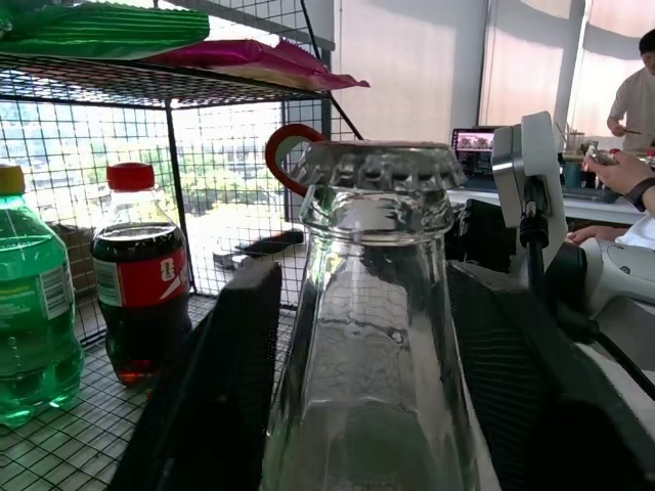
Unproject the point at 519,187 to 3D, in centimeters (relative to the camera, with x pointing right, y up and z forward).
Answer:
(8.5, 2.7, 18.2)

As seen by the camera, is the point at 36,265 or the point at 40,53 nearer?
the point at 40,53

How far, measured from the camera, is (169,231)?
0.949 ft

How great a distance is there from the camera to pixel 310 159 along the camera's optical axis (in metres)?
0.09

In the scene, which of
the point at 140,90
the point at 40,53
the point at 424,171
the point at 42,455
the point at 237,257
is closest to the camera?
the point at 424,171

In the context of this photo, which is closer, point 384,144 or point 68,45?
point 384,144

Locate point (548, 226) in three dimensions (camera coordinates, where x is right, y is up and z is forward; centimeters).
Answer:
(9.5, 0.9, 17.7)

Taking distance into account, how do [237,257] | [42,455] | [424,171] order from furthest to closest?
[237,257]
[42,455]
[424,171]

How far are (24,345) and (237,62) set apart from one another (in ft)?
0.70

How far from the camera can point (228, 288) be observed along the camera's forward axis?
88mm

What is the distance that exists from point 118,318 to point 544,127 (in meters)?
0.29

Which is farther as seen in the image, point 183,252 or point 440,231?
point 183,252

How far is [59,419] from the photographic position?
265 millimetres

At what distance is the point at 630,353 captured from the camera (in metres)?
0.22

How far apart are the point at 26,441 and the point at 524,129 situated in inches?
13.01

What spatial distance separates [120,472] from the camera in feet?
0.20

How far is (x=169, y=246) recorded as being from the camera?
0.28m

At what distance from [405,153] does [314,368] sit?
0.168ft

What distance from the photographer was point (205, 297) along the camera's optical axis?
45.9cm

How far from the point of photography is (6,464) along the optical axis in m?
0.23

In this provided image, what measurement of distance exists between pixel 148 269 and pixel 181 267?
0.089 feet

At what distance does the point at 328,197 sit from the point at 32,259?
23.8 cm

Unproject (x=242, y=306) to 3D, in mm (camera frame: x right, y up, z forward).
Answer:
(-18, -13, 85)
